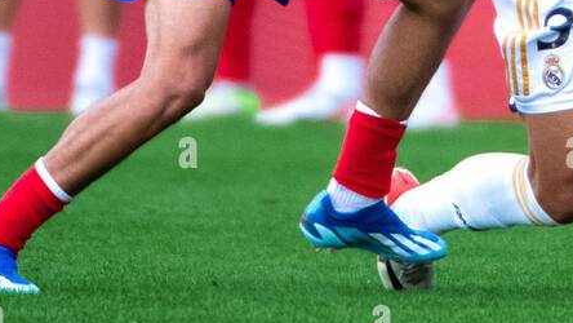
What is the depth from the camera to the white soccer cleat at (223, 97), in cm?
1021.1
